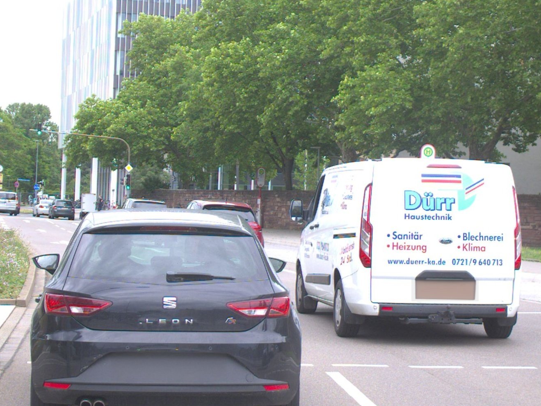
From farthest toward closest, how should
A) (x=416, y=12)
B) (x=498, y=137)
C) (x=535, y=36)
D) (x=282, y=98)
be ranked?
(x=498, y=137) > (x=282, y=98) > (x=416, y=12) > (x=535, y=36)

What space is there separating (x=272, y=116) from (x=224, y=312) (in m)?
60.6

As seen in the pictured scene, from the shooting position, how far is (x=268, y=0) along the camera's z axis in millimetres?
70813

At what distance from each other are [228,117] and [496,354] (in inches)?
2387

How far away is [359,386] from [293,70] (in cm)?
5546

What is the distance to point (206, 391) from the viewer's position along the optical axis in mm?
8054

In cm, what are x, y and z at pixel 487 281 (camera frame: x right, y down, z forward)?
(221, 79, 1438)

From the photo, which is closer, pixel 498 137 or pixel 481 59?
pixel 481 59

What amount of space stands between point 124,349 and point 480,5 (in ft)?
165

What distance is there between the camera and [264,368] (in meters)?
8.10

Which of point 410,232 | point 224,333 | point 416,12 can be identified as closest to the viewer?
point 224,333

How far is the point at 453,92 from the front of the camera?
62.3 m

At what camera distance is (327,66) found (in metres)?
66.4

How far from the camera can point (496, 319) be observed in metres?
14.5

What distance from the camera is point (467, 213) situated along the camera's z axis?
47.4ft

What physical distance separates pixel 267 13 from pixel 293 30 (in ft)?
17.6

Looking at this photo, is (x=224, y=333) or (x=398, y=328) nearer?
(x=224, y=333)

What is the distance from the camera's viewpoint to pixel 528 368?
44.6 feet

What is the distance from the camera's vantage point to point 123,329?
794 centimetres

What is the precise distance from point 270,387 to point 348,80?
6309 centimetres

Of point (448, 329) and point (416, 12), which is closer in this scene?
point (448, 329)

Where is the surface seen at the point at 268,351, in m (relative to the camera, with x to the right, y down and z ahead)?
(-0.01, 0.84, 8.03)

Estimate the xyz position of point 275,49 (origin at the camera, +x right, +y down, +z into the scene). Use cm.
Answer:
(24, -745, 6847)
